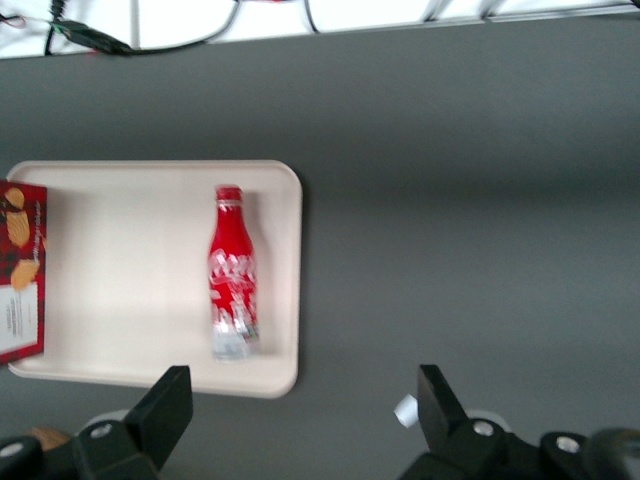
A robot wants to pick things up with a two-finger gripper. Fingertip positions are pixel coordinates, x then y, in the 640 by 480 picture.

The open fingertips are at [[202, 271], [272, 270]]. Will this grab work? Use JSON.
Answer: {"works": true}

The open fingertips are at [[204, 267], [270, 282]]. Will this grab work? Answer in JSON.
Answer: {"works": true}

